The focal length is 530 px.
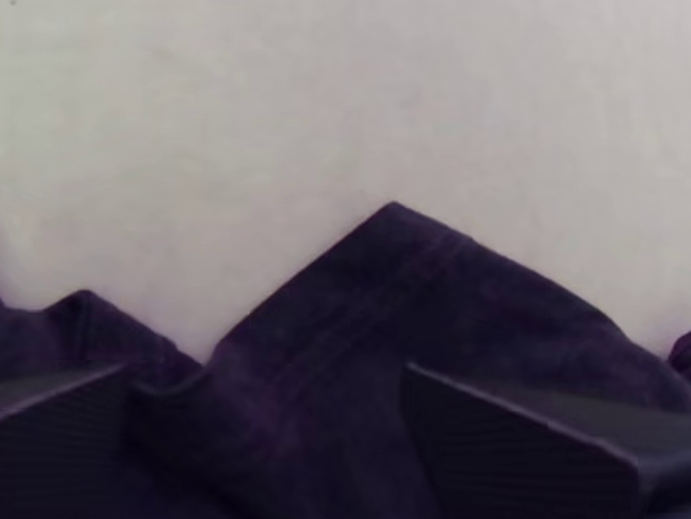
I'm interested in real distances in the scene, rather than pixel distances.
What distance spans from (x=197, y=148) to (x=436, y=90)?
89 mm

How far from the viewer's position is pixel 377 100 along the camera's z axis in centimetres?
17.5

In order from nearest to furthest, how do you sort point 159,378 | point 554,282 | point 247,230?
1. point 159,378
2. point 247,230
3. point 554,282

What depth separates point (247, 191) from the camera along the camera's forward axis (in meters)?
0.154

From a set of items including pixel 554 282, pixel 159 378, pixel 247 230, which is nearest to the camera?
pixel 159 378

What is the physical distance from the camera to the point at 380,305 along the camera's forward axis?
0.154 meters

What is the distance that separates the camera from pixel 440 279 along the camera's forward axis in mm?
160

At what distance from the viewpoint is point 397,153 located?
6.88 inches

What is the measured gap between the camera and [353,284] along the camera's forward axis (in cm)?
15.3

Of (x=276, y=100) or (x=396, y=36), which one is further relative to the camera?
(x=396, y=36)

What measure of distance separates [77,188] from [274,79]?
0.071 metres

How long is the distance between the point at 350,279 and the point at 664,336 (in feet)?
0.550

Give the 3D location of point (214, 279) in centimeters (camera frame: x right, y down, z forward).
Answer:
(-3.7, 0.6, 14.7)

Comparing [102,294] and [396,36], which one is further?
[396,36]

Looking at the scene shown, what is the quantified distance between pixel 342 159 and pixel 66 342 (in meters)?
0.099

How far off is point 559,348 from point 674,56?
220 mm

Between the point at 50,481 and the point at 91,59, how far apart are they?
0.126 m

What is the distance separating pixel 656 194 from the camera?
0.228 metres

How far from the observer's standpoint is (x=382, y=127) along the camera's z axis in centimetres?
17.4

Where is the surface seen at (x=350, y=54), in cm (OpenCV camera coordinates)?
(0.3, -7.0, 17.4)

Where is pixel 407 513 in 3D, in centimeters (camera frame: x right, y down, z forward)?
(2.0, 7.4, 14.3)

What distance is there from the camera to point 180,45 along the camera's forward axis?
0.152 metres

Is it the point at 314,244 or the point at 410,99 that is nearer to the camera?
the point at 314,244
